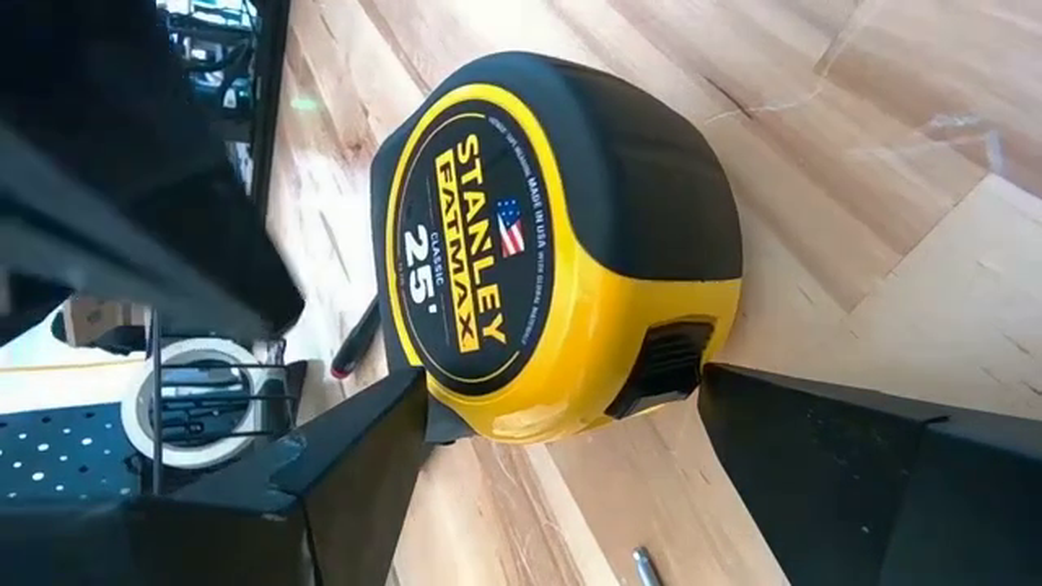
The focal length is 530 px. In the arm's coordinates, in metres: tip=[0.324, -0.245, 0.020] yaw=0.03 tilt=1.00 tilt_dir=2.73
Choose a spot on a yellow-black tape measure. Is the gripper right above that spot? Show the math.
Yellow-black tape measure: at (538, 244)
Where the gripper would land: (574, 389)
Error right in the picture ≈ 0.014 m, ignoring height (the point only appears left of the landing spot because of the viewpoint)
Error up in the picture ≈ 0.028 m
Picture right, in the arm's axes = (cos(yaw), sin(yaw)) = (cos(0.03), sin(0.03)) = (1.000, 0.030)
Picture up, in the arm's axes = (-sin(yaw), cos(yaw)) = (-0.030, 1.000)
Move = error right * picture right + error up * picture up = 0.014 * (1.000, 0.030) + 0.028 * (-0.030, 1.000) = (0.013, 0.028) m
Target = tip + move = (0.324, -0.245) + (0.013, 0.028) = (0.337, -0.217) m
Length of the move = sqrt(0.013^2 + 0.028^2) = 0.031 m
Lined up (within 0.02 m)? 0.031 >= 0.02, so no
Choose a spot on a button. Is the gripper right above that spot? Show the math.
Button: at (665, 362)
Where the gripper would land: (574, 389)
Error right in the picture ≈ 0.022 m
Error up in the picture ≈ 0.007 m
Picture right, in the arm's axes = (cos(yaw), sin(yaw)) = (cos(0.03), sin(0.03)) = (1.000, 0.030)
Picture up, in the arm's axes = (-sin(yaw), cos(yaw)) = (-0.030, 1.000)
Move = error right * picture right + error up * picture up = 0.022 * (1.000, 0.030) + 0.007 * (-0.030, 1.000) = (0.022, 0.008) m
Target = tip + move = (0.324, -0.245) + (0.022, 0.008) = (0.346, -0.237) m
Length of the move = sqrt(0.022^2 + 0.008^2) = 0.023 m
Lined up (within 0.02 m)? 0.023 >= 0.02, so no
